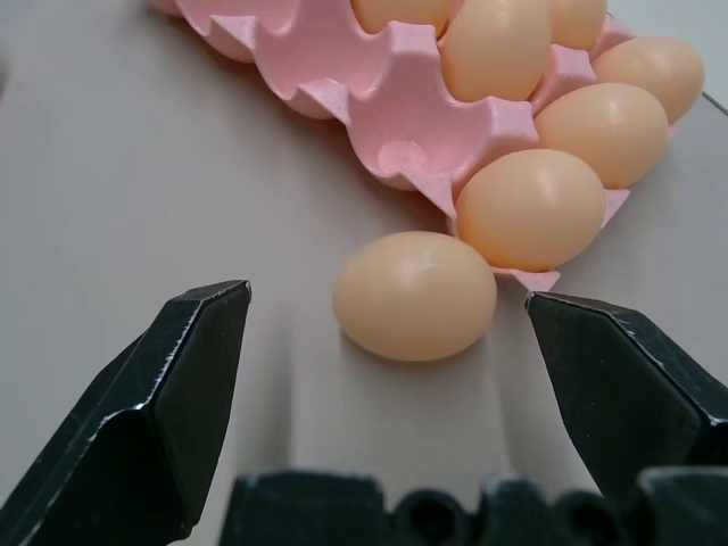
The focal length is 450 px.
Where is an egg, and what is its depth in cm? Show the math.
Location: (415, 292)
Endpoints: (333, 296), (495, 296)
Apparent size = 495 - 333 = 162 px
Real size: about 4.5 cm
Depth = focal length * real size / apparent size = 450 * 4.5 / 162 = 12.5 cm
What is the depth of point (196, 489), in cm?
6.7
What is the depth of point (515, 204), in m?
0.130
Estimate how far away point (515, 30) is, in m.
0.151
